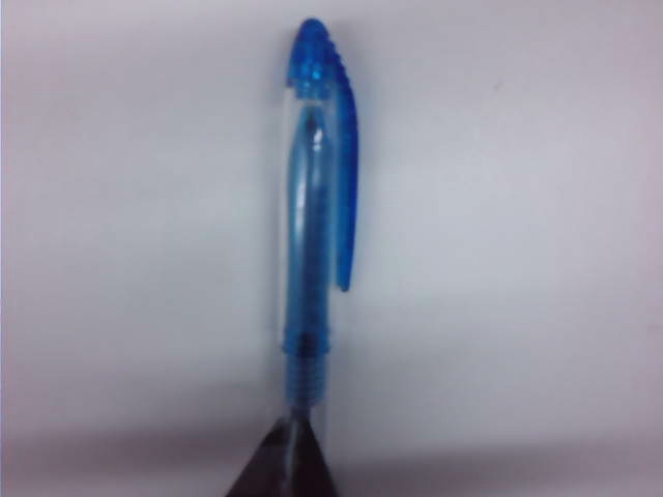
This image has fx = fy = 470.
Prompt: Which direction and how far sideways to align the fingertips with the cap @ (x=316, y=155)?
Response: Right by 0.004 m

Prompt: is it lined up with the pen @ (x=308, y=207) within 0.01 m or not
Return a boolean.
Response: False

Prompt: Gripper-frame vertical error to the cap @ (x=316, y=155)?
Response: Up by 0.046 m

Prompt: The pen @ (x=308, y=207): how far in front of the fingers, along the direction the hand points?
Response: 0.031 m

Prompt: how far ahead along the gripper direction is the cap @ (x=316, y=155)
Response: 0.034 m

